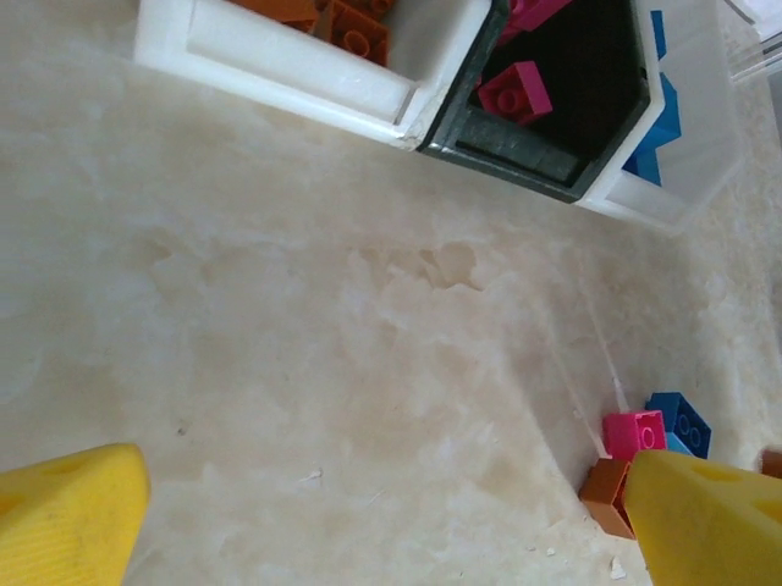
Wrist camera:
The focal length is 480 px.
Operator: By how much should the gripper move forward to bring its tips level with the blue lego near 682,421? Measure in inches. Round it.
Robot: approximately 7 inches
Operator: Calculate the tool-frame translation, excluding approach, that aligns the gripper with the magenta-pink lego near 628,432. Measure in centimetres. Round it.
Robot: right by 15 centimetres, then down by 13 centimetres
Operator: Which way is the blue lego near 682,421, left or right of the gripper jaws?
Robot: right
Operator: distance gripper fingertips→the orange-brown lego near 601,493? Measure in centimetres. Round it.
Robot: approximately 23 centimetres
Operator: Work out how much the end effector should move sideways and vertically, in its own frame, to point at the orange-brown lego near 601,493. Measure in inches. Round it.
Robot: right by 5 inches, then down by 6 inches
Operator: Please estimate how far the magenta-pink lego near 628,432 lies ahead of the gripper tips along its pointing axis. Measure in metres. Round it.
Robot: approximately 0.16 metres
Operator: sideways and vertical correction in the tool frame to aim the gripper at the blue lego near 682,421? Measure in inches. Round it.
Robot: right by 8 inches, then down by 6 inches
